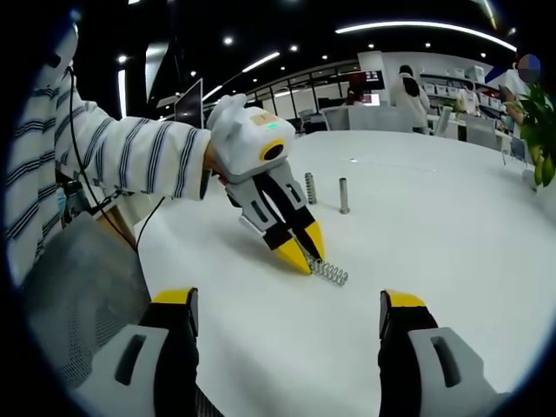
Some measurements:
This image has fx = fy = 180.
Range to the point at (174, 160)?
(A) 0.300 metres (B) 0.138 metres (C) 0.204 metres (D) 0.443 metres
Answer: C
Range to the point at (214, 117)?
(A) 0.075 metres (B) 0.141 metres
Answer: B
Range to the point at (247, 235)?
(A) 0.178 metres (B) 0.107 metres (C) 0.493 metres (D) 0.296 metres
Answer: D
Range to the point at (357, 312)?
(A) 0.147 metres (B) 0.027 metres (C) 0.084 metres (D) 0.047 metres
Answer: A
